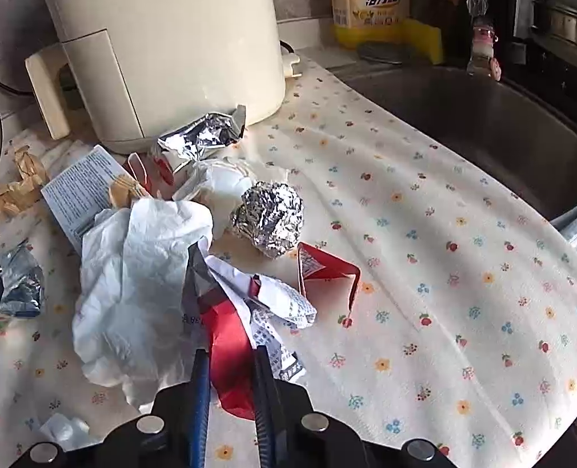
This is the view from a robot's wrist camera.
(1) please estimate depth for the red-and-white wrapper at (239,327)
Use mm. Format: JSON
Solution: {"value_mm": 116}
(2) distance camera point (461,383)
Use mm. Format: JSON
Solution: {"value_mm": 155}
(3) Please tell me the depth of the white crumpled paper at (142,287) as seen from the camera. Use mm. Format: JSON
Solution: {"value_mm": 156}
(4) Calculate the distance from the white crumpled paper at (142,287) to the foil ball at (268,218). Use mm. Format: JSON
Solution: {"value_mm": 77}
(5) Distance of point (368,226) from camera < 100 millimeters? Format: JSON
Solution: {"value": false}
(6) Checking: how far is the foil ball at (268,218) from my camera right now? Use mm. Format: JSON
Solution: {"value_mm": 194}
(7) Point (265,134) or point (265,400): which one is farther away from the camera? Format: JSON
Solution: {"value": "point (265,134)"}
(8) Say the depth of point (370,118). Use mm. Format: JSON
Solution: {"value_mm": 339}
